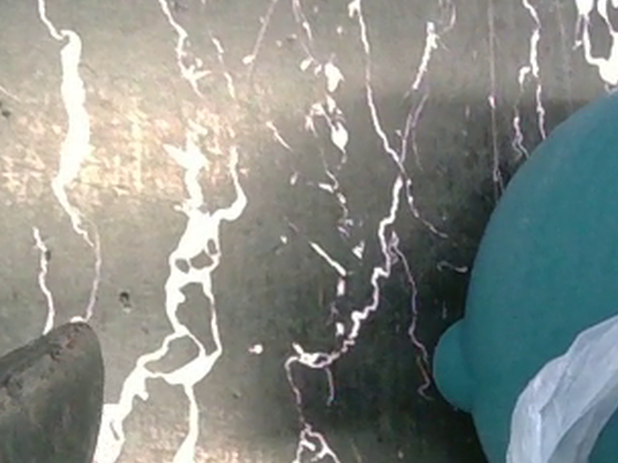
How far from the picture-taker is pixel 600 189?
247mm

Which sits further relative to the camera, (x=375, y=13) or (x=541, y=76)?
(x=541, y=76)

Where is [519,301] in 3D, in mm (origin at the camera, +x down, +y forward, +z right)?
(22, 273, 67)

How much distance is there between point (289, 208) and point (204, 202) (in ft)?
0.102

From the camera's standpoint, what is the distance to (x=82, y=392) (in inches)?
5.57

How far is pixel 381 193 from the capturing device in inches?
12.94

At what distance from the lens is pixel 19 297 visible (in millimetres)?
280

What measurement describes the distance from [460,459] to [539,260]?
0.357 ft

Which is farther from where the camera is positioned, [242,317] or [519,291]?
[242,317]

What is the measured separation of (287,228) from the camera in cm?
31.4

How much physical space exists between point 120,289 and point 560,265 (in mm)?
140

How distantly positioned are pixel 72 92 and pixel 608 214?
0.170m

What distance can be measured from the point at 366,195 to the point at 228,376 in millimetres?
83

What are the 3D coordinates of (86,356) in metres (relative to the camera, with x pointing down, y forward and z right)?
(0.020, 0.143, -0.035)

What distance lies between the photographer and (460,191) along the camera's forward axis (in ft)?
1.123

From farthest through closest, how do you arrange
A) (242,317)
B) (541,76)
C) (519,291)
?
(541,76) → (242,317) → (519,291)

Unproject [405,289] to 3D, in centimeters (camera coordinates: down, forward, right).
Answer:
(2.2, 33.1, 3.7)

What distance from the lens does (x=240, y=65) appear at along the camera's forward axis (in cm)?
30.9

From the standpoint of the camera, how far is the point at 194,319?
0.300 metres

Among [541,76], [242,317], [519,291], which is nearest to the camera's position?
[519,291]

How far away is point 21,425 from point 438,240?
0.780 feet

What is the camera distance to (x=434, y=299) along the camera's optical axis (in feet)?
1.102
